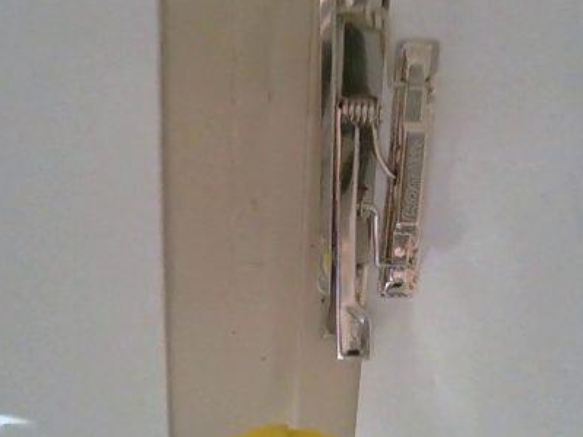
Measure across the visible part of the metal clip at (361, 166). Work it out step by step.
True span ≈ 2.8 cm
Opposite edges: (322, 166), (424, 167)
Apparent span = √((424 - 322)² + (167 - 166)²) = 102 px
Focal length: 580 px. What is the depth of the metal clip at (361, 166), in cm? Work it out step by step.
Distance = focal length × true span / apparent span = 580 × 2.8 / 102 = 15.9 cm
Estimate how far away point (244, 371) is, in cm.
17.6
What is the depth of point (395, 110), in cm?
15.4
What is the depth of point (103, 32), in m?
0.15
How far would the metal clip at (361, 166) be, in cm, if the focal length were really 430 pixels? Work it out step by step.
Distance = focal length × true span / apparent span = 430 × 2.8 / 102 = 11.8 cm
